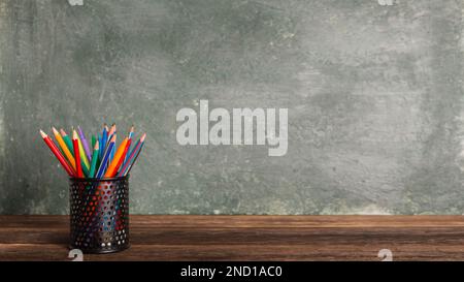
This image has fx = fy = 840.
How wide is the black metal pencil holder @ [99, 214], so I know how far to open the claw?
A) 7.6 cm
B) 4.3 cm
A
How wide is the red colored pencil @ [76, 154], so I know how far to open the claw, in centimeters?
0.7 cm
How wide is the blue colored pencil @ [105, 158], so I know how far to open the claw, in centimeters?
0.6 cm
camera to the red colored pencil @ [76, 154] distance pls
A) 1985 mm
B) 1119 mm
B
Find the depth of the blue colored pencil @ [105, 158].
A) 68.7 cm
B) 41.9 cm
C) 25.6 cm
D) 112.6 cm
D
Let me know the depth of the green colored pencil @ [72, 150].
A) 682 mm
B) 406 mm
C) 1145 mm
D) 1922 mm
C
